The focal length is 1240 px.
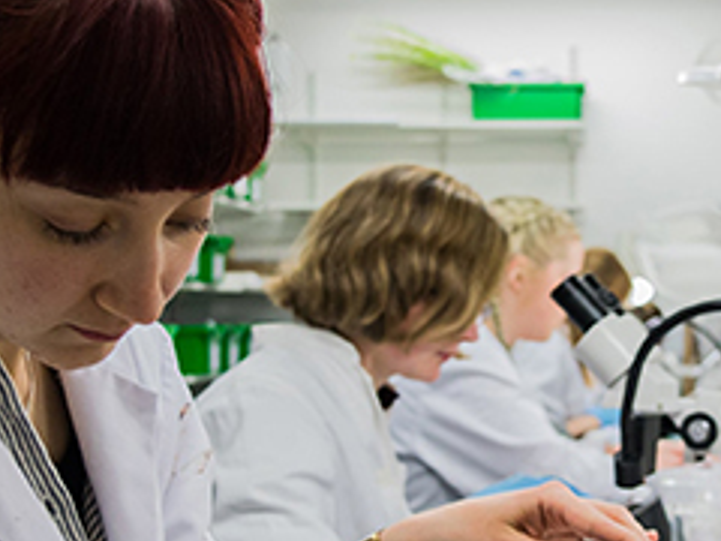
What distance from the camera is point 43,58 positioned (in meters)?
0.87

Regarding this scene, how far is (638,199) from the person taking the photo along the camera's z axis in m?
6.92

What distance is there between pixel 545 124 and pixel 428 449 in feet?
12.9

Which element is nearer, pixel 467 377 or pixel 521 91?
pixel 467 377

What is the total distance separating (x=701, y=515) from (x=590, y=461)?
3.07 ft

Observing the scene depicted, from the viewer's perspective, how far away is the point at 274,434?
196 centimetres

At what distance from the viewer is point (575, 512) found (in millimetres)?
1167

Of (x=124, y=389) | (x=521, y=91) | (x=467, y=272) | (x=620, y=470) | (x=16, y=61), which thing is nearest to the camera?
(x=16, y=61)

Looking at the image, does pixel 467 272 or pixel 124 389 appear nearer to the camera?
pixel 124 389

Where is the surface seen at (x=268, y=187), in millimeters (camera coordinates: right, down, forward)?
(-506, -463, 7142)

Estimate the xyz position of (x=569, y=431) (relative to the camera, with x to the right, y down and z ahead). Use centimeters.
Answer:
(81, 62, 472)

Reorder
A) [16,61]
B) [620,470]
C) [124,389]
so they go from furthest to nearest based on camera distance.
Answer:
[620,470] > [124,389] > [16,61]

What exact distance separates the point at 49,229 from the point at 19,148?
7cm

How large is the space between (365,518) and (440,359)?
355 mm

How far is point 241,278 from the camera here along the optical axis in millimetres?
6266

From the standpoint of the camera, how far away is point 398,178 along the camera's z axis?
2.23 meters

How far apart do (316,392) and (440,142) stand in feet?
16.7

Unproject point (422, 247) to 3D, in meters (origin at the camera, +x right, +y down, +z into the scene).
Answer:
(0.11, -0.04, 2.18)

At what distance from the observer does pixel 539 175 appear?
702cm

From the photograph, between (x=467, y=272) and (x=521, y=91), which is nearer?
(x=467, y=272)

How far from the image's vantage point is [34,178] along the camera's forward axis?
35.0 inches

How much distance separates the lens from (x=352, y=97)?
714 centimetres

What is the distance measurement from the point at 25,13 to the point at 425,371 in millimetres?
1527
